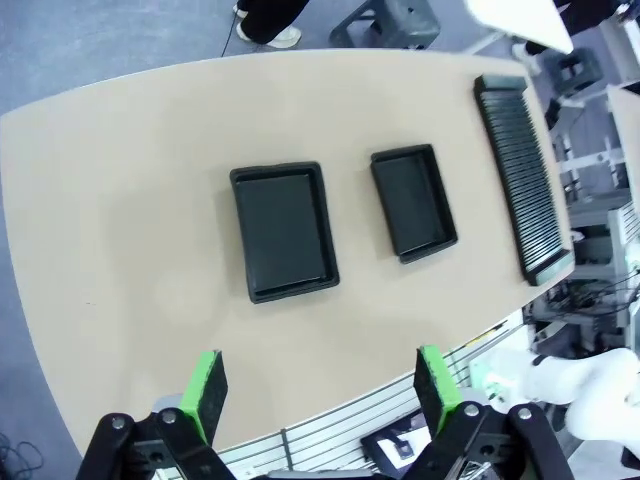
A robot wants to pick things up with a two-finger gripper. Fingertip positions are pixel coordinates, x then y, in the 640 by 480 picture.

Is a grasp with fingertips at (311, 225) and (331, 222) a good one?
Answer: Yes

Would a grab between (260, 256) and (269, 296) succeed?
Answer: No

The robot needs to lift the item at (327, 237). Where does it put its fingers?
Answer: [[303, 222], [337, 217]]

